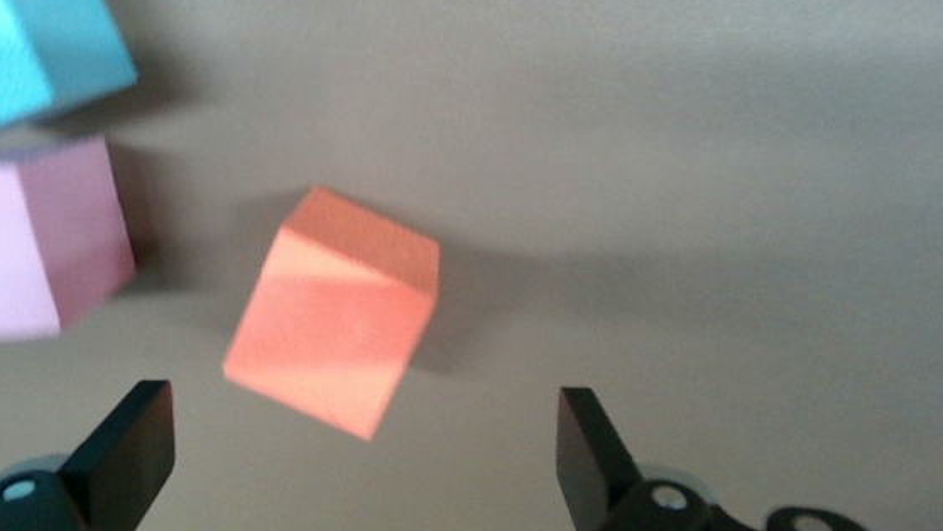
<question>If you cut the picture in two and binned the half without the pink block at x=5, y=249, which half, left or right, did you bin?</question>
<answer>Right</answer>
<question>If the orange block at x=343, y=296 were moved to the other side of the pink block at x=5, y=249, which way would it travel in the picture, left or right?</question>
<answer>Left</answer>
